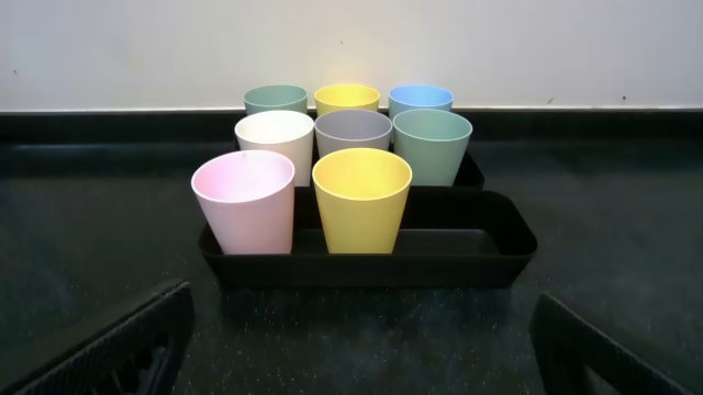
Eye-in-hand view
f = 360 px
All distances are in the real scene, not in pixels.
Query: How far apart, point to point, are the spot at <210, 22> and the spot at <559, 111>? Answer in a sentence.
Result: The segment joining the spot at <210, 22> and the spot at <559, 111> has a length of 0.468 m.
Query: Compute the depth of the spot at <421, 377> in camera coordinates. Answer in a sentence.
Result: From the viewpoint of this photo, the spot at <421, 377> is 0.231 m away.
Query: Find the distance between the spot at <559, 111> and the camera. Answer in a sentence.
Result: The camera's distance to the spot at <559, 111> comes out to 0.470 m.
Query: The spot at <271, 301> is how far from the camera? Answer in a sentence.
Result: The distance from the camera to the spot at <271, 301> is 0.285 m.
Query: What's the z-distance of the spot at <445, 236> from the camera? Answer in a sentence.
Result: From the lens, the spot at <445, 236> is about 0.339 m away.
